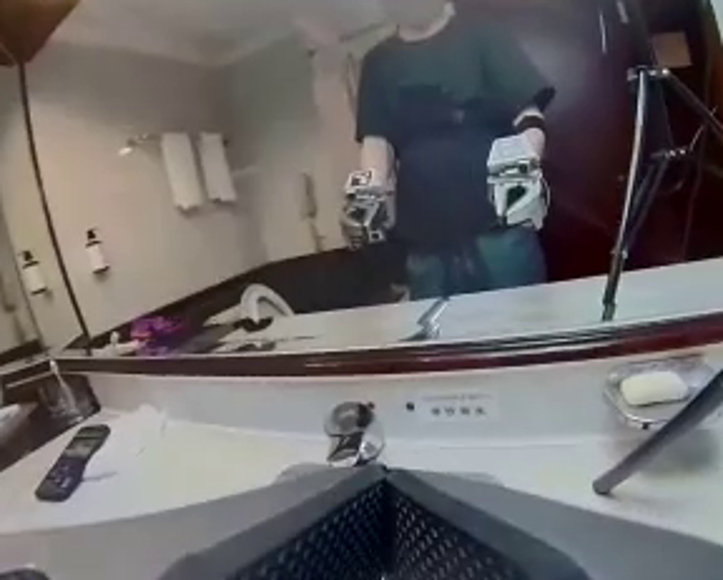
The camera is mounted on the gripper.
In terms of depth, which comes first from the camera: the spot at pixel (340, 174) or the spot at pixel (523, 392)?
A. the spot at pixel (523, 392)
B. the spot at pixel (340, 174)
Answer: A
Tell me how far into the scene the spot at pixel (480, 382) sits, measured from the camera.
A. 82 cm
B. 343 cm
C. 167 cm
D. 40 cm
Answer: D
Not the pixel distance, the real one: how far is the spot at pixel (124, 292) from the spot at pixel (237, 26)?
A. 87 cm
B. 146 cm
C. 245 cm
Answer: B
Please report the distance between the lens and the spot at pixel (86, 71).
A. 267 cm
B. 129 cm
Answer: B
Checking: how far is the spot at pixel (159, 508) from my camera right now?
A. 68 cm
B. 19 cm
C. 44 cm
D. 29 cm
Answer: C
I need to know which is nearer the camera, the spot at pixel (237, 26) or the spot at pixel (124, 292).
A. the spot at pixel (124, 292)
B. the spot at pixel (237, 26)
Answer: A
